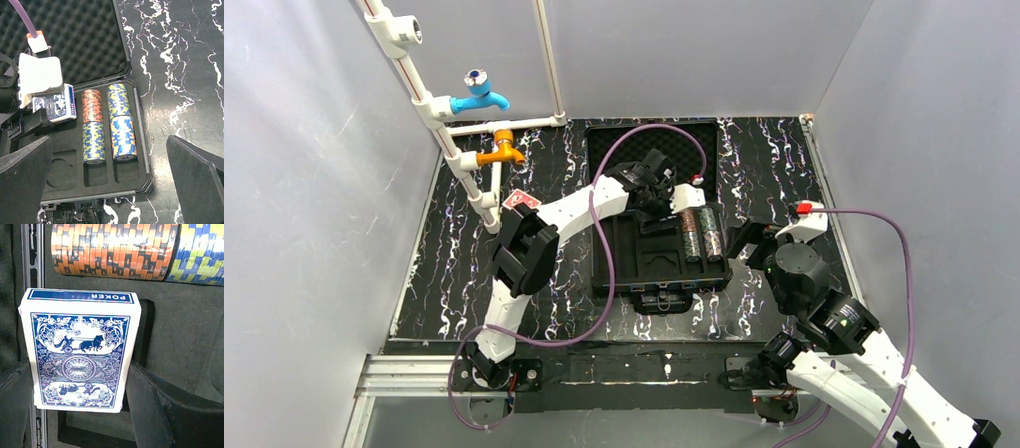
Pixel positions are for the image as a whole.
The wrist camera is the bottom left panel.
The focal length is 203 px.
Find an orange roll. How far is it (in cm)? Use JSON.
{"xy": [112, 249], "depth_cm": 11.2}
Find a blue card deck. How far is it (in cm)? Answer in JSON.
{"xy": [80, 359], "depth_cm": 12.6}
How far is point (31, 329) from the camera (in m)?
0.114
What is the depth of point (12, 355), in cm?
17.1
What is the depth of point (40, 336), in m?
0.117
